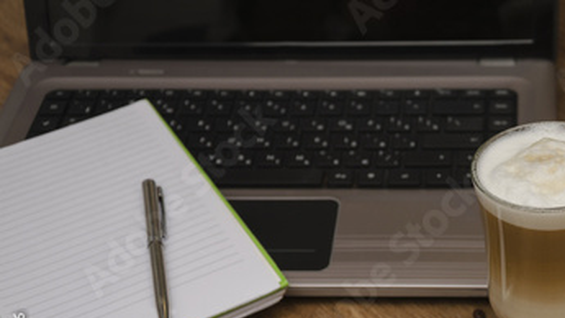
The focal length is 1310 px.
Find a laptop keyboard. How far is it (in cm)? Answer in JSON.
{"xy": [316, 131], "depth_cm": 81.4}
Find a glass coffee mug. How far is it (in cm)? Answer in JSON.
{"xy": [554, 263], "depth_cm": 64.7}
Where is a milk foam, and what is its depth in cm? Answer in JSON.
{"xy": [549, 174], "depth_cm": 63.4}
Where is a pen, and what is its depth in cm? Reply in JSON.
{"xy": [156, 248], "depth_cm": 72.9}
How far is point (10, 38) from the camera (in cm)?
94.8
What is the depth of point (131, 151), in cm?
79.7
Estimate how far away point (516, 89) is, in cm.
84.3
